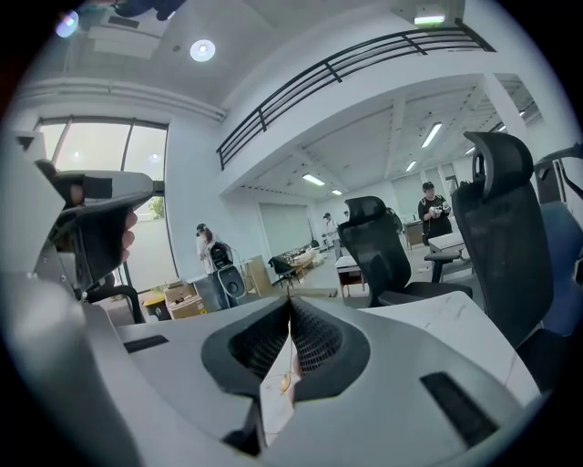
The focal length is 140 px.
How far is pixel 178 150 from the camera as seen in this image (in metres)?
2.175

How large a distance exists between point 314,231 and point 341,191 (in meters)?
1.950

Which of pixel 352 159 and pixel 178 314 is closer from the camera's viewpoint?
pixel 178 314

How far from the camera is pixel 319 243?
5.341 metres

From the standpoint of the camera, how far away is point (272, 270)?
11.726 feet

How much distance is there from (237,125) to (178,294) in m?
3.648

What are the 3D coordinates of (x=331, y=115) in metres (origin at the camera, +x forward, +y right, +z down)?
(1.385, 0.474, -1.428)

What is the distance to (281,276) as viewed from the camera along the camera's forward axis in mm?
3628

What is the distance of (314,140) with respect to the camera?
220.1 cm

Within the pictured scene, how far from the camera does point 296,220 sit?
17.406 feet

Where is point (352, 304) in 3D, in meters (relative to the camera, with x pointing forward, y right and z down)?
(1.635, 0.794, 0.998)

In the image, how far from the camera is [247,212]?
135.61 inches

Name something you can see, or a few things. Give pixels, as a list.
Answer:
- spoon (284,384)

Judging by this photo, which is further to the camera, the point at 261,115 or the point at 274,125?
the point at 261,115

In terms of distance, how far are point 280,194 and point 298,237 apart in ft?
5.639

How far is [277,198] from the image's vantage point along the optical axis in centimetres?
455.7

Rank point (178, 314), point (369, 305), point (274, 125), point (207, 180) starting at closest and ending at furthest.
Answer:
point (369, 305) → point (178, 314) → point (274, 125) → point (207, 180)

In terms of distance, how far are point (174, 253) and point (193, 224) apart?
632 mm
